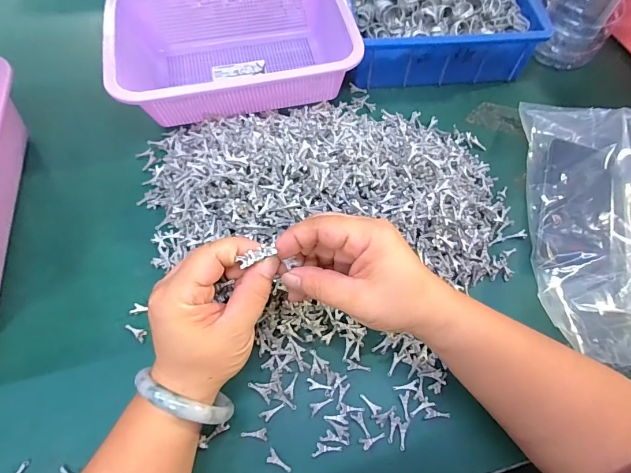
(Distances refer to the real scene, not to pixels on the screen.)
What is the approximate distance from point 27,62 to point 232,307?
49.6cm

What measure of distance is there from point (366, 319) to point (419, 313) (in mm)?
35

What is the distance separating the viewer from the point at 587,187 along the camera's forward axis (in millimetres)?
353

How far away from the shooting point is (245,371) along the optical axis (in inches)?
12.62

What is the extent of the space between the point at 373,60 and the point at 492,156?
0.180 meters

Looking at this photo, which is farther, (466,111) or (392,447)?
(466,111)

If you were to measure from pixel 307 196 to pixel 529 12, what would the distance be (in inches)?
14.42

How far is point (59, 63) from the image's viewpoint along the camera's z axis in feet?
1.671

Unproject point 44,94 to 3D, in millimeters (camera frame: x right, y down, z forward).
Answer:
(-329, -173, 480)

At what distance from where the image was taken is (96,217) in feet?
1.298

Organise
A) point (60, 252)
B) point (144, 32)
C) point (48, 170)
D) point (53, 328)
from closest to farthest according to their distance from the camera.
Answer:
point (53, 328) < point (60, 252) < point (48, 170) < point (144, 32)

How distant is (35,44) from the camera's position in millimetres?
525

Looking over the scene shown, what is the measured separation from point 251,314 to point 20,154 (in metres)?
0.347

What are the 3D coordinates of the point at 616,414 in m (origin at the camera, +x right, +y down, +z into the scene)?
(0.197, 0.116, 0.228)

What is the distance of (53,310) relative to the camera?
0.349 meters

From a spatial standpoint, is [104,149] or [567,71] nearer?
[104,149]

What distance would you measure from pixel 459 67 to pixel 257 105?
0.825 feet

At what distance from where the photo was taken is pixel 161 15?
48.6cm

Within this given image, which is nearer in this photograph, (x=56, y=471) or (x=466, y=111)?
(x=56, y=471)

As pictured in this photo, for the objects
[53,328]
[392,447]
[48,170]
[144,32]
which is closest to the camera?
[392,447]

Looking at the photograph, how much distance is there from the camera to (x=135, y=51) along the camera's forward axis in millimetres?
452

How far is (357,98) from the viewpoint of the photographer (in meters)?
0.457

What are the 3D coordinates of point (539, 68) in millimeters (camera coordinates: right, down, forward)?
(305, -228, 483)
